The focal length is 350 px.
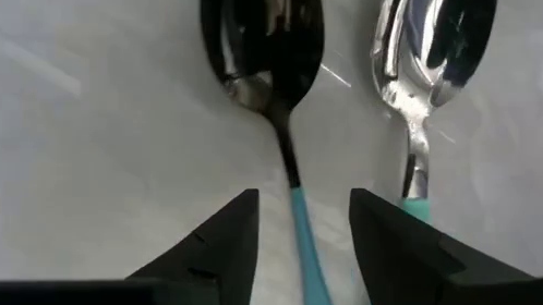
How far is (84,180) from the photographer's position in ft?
0.377

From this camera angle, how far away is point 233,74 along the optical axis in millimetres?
105

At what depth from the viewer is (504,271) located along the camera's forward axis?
5.9 cm

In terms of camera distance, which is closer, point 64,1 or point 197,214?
point 64,1

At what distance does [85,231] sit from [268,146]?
0.220ft

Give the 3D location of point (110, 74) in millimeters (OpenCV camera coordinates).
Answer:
(-48, -23, 107)

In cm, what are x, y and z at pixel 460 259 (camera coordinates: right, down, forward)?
(3.5, 2.0, 6.4)

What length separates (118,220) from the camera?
120 millimetres

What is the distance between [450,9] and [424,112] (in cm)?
3.3

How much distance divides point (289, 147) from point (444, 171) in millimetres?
60

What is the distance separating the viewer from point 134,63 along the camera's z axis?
10.7 cm

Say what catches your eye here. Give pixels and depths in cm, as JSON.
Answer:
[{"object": "silver-bowled spoon", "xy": [436, 19], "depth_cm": 10.6}, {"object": "dark-bowled spoon", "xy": [263, 19], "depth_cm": 9.8}]

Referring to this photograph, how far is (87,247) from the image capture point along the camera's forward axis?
0.121 m

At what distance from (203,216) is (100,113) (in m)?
0.046

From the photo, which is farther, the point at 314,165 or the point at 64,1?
the point at 314,165

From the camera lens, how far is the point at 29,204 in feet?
0.376

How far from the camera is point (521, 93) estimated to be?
12.7 centimetres
